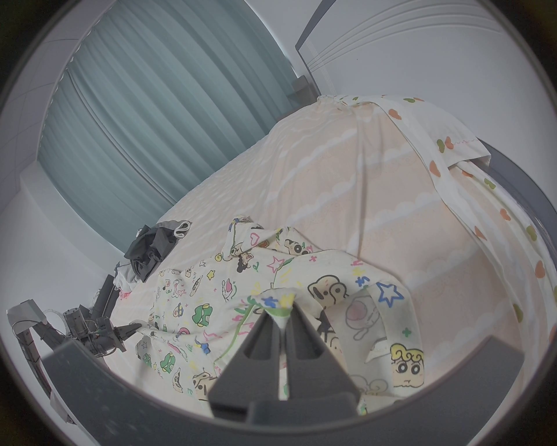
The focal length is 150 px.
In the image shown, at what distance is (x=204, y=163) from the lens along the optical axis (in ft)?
4.396

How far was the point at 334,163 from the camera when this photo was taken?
20.3cm

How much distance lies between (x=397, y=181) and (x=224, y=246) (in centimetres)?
31.8

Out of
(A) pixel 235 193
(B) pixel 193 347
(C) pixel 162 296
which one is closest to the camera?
(B) pixel 193 347

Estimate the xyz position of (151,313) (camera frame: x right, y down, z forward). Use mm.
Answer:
(-398, 285, 342)

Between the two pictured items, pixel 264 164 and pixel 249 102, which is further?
pixel 249 102

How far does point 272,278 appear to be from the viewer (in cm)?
19.3

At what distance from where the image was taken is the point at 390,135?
17.0 centimetres

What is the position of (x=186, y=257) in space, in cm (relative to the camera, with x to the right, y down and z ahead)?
(-30.0, 11.5, 44.3)

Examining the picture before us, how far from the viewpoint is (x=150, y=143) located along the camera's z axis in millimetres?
1079

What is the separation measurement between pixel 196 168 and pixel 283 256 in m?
1.545

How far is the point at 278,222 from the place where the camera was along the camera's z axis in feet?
0.792

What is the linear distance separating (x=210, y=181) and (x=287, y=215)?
96.6 cm

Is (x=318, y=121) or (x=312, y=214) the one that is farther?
(x=318, y=121)

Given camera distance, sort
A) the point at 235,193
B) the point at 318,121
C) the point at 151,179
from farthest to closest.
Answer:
the point at 151,179, the point at 235,193, the point at 318,121

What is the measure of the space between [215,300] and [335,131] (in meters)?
0.373

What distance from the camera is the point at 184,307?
0.871 ft

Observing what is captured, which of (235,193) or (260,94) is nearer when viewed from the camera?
(235,193)

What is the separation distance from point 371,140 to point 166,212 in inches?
76.83

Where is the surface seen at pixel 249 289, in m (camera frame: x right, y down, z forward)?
(-0.043, 0.102, 0.219)

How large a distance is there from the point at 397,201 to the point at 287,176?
177 mm

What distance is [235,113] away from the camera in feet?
3.661

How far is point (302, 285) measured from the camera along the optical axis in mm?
153
